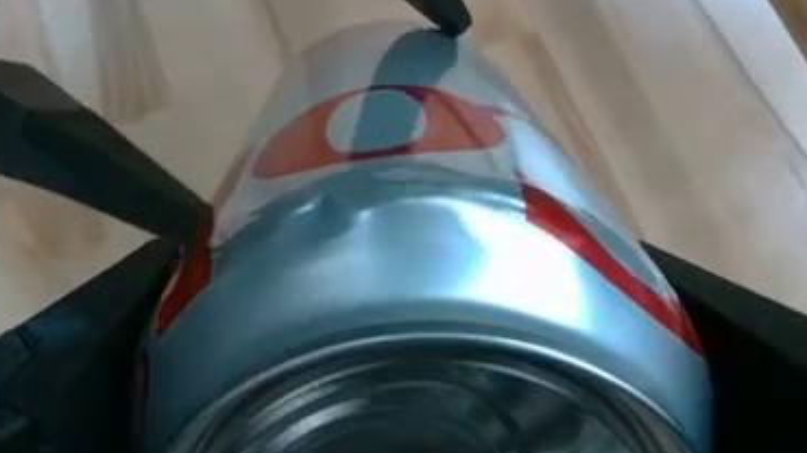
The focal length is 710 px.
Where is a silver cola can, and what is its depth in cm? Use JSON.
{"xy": [428, 393], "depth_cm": 6.4}
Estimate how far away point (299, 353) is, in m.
0.062
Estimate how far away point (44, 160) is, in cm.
13.5
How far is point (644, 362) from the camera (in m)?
0.066
